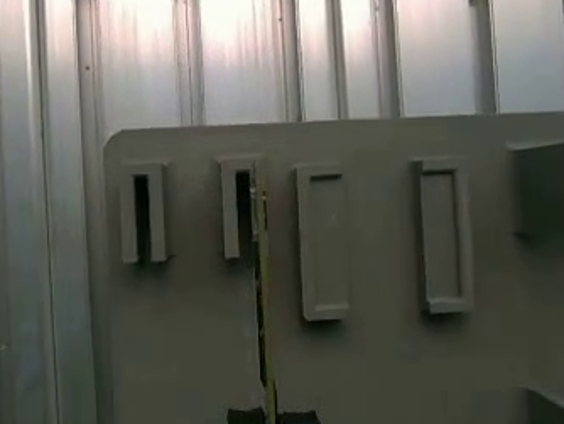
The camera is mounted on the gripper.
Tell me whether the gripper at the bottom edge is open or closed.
The gripper is closed around a thin object.
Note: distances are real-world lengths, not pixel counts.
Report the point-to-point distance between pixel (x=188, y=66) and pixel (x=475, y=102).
~11.8 centimeters
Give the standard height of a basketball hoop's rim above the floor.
10 feet (about 3.05 metres)
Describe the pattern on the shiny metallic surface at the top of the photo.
It has vertical ridges running up and down it.
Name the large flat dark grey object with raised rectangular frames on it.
A fixture plate
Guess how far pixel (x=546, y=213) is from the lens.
I'd estimate 25.0 centimeters.
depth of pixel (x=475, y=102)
That's 27.7 centimeters.
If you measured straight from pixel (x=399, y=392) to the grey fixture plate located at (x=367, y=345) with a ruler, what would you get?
2.2 centimeters or so.
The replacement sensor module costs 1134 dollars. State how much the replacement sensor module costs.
The replacement sensor module costs 1134 dollars.
